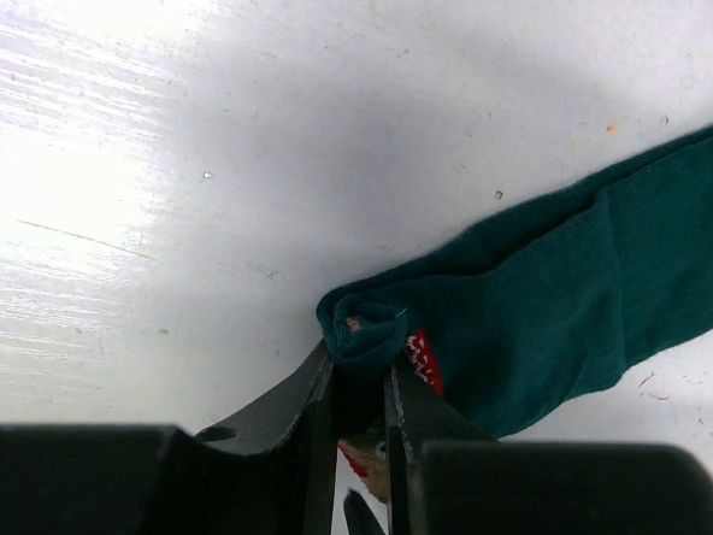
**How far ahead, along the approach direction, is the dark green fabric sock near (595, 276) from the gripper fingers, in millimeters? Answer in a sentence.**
Only counting the approach direction, the dark green fabric sock near (595, 276) is forward of the fingertip plane by 31 mm.

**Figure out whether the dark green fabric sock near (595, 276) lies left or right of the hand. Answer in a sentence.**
The lateral correction needed for the dark green fabric sock near (595, 276) is to the right.

